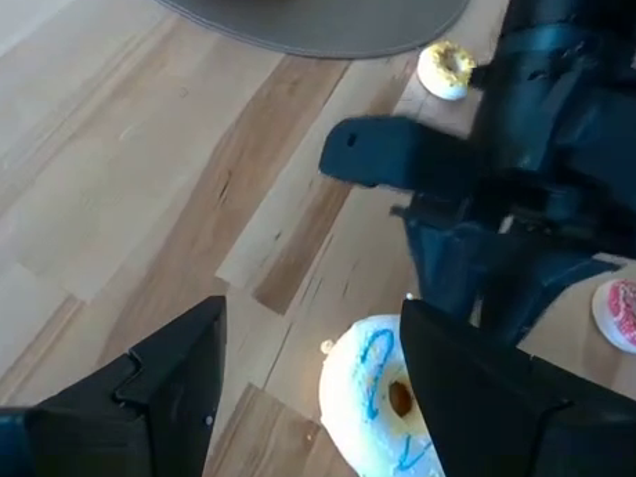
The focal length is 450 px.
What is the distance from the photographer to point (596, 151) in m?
0.17

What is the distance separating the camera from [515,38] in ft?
0.66

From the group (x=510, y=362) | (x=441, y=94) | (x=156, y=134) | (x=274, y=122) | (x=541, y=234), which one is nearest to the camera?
(x=510, y=362)

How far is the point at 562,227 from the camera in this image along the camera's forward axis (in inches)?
7.58

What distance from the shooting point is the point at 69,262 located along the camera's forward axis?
8.83 inches

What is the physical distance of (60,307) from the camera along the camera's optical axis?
214mm

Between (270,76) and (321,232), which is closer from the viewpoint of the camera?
(321,232)

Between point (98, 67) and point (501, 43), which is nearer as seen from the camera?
point (501, 43)

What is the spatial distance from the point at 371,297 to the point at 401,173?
0.12m

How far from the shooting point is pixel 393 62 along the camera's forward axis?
359mm

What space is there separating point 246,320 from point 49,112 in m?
0.17

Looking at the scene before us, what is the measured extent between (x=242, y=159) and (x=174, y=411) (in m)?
0.23

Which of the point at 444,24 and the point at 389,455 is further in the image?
the point at 444,24

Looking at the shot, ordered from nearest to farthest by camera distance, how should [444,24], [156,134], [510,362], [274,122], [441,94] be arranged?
[510,362]
[156,134]
[274,122]
[441,94]
[444,24]

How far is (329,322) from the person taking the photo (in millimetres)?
258

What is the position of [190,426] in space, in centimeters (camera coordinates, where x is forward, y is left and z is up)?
(7.4, 2.2, -3.2)

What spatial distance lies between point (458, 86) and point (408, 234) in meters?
0.17

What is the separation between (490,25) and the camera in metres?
0.42

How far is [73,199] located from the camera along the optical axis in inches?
9.33

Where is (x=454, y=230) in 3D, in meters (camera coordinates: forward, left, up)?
(0.203, -0.060, 0.004)

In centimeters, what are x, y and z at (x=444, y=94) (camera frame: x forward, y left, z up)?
(35.7, -9.7, 11.2)

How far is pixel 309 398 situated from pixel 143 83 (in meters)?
0.22

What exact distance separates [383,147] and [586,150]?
7.5cm
